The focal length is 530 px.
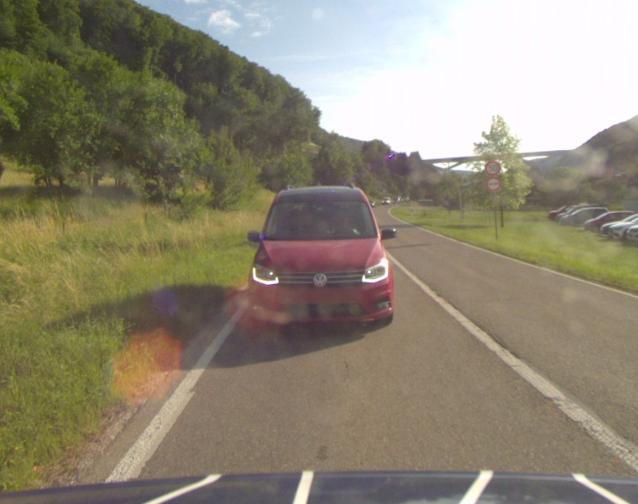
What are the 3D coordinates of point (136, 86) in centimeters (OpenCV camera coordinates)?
(-1014, -918, 2843)

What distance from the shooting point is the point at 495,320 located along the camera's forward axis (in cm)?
741

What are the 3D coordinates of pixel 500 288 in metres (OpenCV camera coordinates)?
(3.37, 0.64, 10.00)

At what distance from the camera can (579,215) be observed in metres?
48.5

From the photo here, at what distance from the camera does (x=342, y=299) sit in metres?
6.05

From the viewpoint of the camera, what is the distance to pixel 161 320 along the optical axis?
690cm

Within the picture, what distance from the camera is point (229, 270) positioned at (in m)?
11.3

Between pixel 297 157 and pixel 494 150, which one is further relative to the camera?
pixel 297 157

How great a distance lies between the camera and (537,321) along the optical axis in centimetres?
737

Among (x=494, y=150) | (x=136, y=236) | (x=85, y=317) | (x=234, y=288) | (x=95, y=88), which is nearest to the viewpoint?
(x=85, y=317)

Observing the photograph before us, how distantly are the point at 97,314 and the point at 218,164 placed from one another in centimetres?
2506

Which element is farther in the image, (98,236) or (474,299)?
(98,236)

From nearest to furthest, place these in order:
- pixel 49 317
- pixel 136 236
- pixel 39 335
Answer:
pixel 39 335 < pixel 49 317 < pixel 136 236

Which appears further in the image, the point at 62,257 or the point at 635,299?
the point at 62,257

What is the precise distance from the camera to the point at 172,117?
77.7ft

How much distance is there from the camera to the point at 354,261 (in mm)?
6455

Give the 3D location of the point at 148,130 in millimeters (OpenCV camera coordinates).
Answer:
(-8002, -5722, 24235)

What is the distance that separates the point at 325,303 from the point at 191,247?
11.2 meters

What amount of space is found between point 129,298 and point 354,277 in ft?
16.7

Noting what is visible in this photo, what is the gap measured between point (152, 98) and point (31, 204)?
7.08 m

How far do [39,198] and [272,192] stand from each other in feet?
99.0

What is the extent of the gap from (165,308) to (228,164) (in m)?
29.1

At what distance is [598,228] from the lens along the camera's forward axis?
38920 mm
